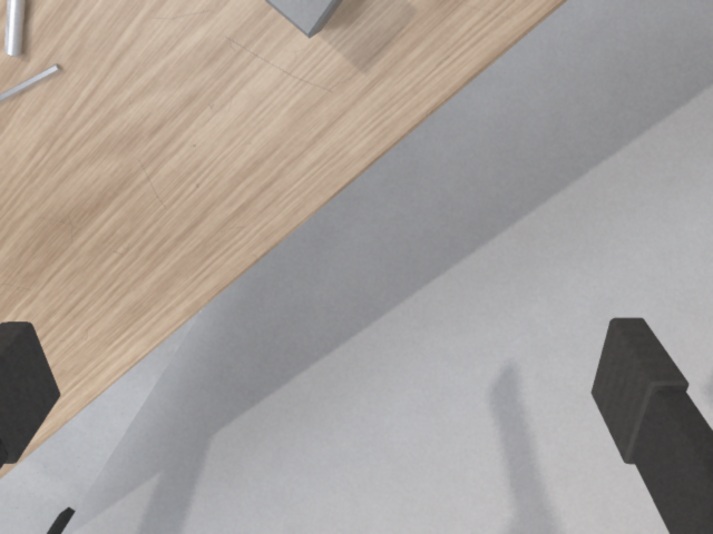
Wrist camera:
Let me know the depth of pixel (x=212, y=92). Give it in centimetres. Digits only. 26.6
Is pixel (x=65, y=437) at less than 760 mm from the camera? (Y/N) N.
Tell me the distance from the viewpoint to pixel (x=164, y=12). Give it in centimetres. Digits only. 25.1
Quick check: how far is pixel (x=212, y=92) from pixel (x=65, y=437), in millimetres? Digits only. 1640
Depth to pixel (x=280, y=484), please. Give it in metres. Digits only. 0.422
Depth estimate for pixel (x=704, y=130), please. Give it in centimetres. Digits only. 36.2
